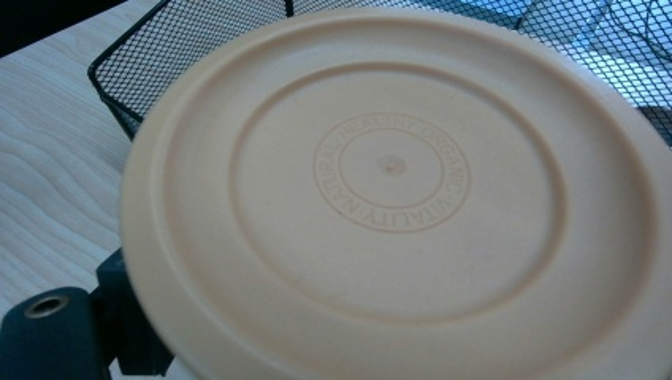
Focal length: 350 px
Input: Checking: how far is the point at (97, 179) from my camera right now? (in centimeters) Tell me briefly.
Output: The point at (97, 179) is at a depth of 24.8 cm.
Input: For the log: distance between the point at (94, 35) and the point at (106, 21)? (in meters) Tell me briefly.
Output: The estimated distance from the point at (106, 21) to the point at (94, 35) is 0.031 m.
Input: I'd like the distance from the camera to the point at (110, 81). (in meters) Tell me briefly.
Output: The point at (110, 81) has a depth from the camera of 0.213 m.
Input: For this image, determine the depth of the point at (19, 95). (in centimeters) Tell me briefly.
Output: The range from the camera to the point at (19, 95) is 31.0 cm.
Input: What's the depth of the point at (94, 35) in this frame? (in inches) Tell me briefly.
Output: Measured from the camera, the point at (94, 35) is 14.6 in away.
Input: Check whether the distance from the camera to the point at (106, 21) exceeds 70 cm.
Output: no
